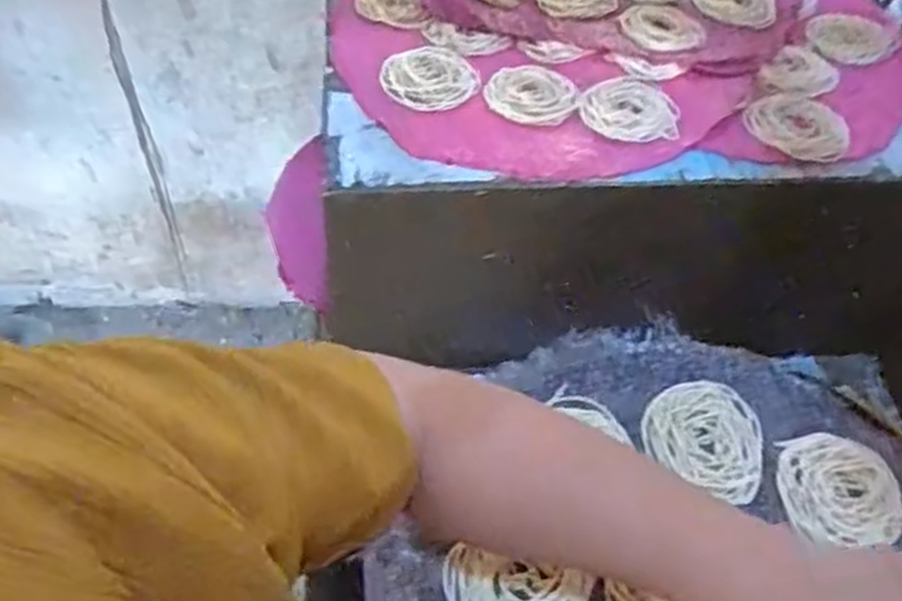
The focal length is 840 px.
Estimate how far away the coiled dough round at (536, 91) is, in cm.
69.4
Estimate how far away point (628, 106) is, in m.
0.680
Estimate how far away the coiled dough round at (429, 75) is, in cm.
70.1
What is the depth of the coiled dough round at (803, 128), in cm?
67.7
